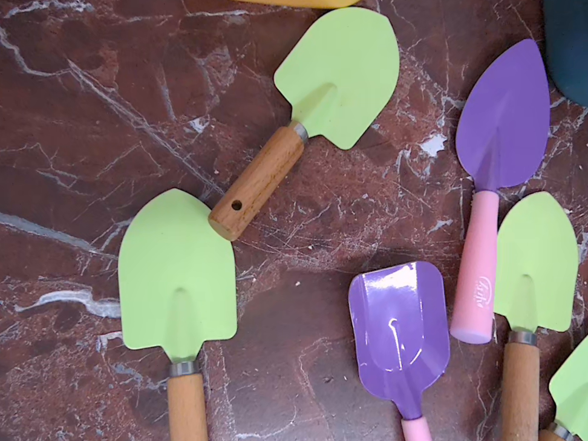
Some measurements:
Input: I'd like to know the distance between the loose shovels at <176, 279> and the spot at <418, 335>.
1: 331 mm
2: 87 mm
3: 44 mm
4: 169 mm
Output: 4
Input: In this picture, how far from the camera is the spot at <418, 335>?
1: 100 mm
2: 166 mm
3: 60 mm
4: 277 mm
Output: 4
Input: How much distance separates the camera from the loose shovels at <176, 279>?
1: 398 mm
2: 270 mm
Output: 2
Input: the depth at the spot at <227, 339>?
1: 98 mm
2: 273 mm
3: 138 mm
4: 194 mm
Output: 2
